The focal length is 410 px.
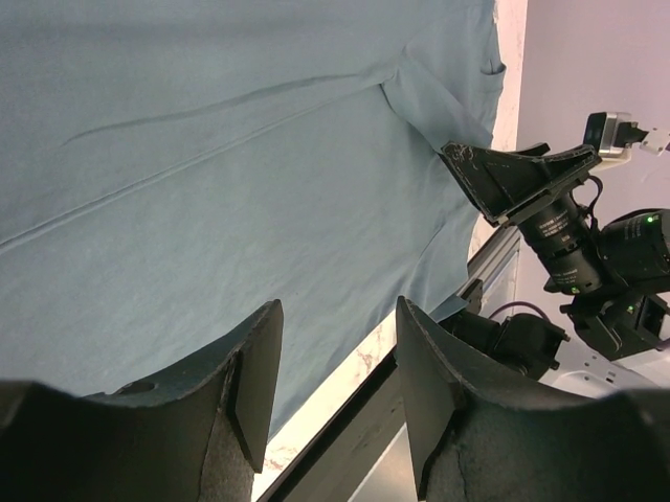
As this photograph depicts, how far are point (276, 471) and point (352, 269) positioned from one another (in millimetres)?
204

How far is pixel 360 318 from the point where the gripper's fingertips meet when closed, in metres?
0.288

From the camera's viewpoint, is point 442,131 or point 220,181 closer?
point 220,181

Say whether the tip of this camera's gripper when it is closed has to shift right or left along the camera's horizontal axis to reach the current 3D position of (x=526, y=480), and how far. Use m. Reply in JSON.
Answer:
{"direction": "right", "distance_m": 0.025}

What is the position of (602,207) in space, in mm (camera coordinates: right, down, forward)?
(457, -79, 710)

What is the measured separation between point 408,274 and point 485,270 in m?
0.271

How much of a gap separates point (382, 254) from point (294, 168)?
0.538 feet

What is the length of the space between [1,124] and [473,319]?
57.0 centimetres

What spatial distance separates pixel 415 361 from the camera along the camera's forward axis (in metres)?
0.108

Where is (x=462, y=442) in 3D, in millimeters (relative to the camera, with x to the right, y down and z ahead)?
(20, 31, 66)

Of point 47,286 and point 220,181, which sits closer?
point 47,286

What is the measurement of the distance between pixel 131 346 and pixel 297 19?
0.234 metres

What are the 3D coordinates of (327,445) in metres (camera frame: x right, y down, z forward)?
(-0.015, 0.208, 0.440)

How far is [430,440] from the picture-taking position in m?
0.090

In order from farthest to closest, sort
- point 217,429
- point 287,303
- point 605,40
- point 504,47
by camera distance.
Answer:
point 605,40
point 504,47
point 287,303
point 217,429

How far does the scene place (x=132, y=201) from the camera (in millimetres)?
218

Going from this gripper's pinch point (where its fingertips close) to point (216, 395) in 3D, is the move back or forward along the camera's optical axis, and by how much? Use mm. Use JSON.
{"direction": "back", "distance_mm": 78}

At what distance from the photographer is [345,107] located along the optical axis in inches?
13.07

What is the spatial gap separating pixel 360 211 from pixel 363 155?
0.171ft

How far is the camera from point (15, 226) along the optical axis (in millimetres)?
182

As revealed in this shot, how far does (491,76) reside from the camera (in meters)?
0.526

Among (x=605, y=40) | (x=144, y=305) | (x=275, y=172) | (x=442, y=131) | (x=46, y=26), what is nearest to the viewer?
(x=46, y=26)

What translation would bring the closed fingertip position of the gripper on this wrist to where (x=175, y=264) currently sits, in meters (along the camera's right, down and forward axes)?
(-0.098, -0.012, 0.098)

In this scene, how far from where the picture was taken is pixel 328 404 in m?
0.424

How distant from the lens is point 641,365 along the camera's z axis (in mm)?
422

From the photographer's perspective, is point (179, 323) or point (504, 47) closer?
point (179, 323)

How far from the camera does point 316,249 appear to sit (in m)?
0.348
